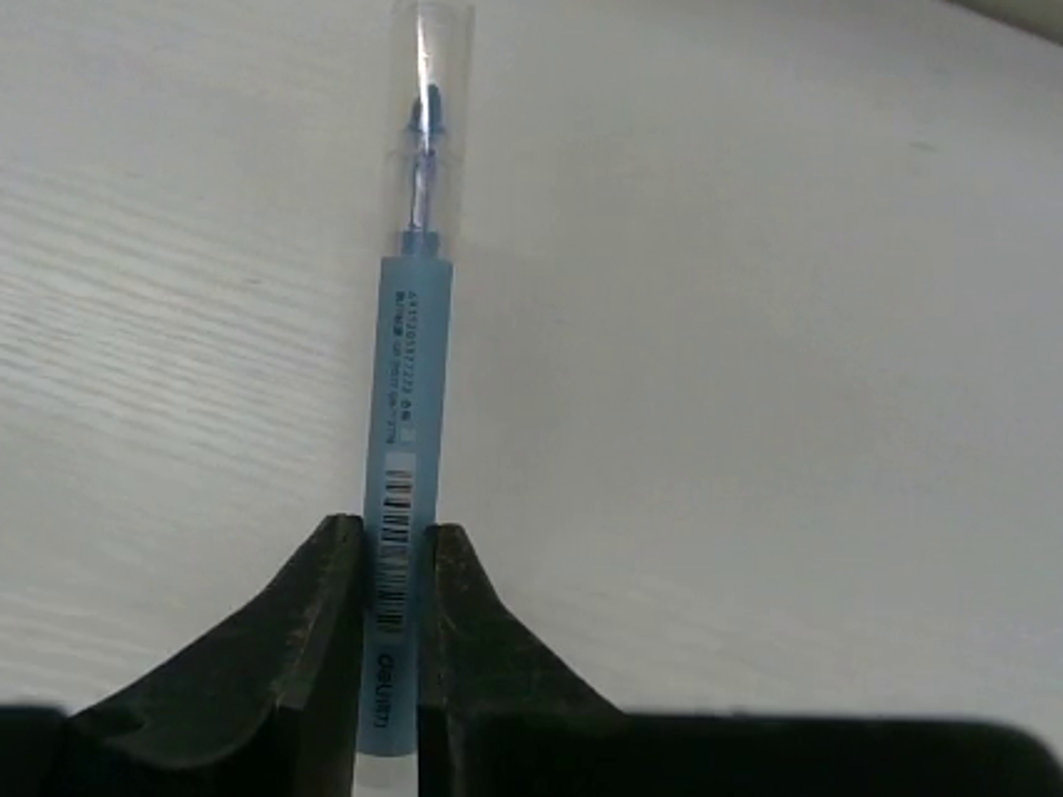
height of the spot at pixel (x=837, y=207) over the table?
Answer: 0 mm
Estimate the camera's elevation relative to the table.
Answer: 209 mm
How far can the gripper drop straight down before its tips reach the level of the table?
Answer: 60 mm
